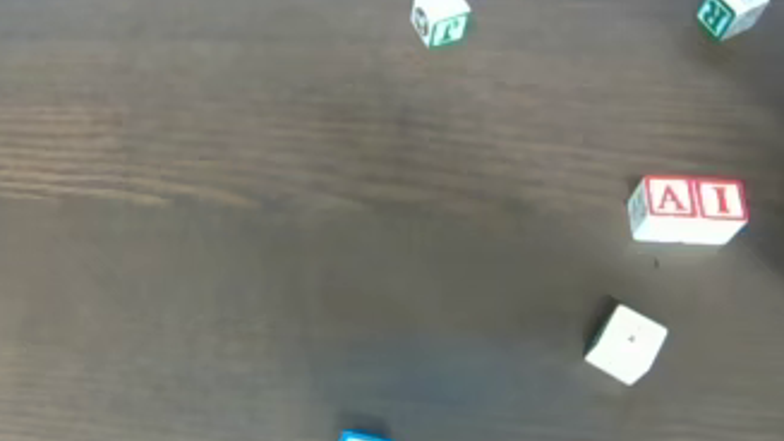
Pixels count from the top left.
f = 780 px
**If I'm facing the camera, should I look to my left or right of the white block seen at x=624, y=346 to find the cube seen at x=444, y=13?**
Right.

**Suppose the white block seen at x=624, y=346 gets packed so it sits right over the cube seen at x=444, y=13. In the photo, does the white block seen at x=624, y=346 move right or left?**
Left.

